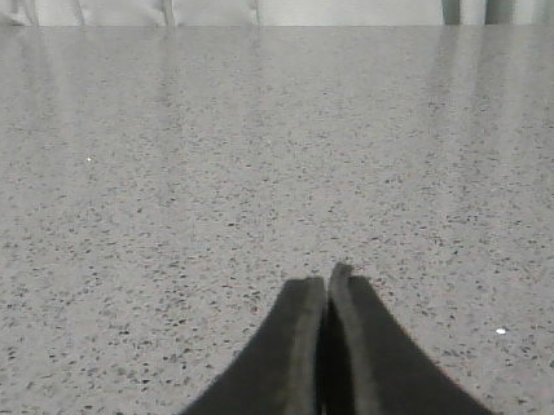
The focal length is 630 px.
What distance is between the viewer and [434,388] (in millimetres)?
79

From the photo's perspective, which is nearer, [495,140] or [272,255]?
[272,255]

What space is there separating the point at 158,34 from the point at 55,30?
0.364 ft

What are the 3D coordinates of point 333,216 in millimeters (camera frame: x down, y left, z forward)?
(4, -27, 305)

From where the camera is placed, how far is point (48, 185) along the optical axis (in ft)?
1.141

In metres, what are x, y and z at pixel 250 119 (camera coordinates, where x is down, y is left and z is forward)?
(-0.059, 0.018, 0.424)

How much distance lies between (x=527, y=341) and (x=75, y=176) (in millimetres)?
247

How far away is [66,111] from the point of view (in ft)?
1.473

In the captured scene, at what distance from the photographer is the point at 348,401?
0.087 metres

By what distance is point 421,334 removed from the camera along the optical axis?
22.8 cm

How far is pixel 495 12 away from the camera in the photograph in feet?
2.186

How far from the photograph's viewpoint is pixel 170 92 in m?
0.478

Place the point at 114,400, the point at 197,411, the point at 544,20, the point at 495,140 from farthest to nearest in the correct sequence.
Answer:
1. the point at 544,20
2. the point at 495,140
3. the point at 114,400
4. the point at 197,411

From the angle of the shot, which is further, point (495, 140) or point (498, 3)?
point (498, 3)

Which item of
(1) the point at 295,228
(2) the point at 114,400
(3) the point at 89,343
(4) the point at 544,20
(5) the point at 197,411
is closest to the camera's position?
(5) the point at 197,411

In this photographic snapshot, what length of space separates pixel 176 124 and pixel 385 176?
0.152 meters

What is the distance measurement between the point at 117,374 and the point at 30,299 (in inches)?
2.42

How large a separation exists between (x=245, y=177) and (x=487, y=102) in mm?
196

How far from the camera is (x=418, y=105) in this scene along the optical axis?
17.21 inches

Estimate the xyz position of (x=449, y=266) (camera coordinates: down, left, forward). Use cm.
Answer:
(2.5, -7.2, 26.4)

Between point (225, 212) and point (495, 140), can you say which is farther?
point (495, 140)

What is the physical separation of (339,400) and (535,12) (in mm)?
651

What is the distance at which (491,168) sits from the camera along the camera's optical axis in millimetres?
344
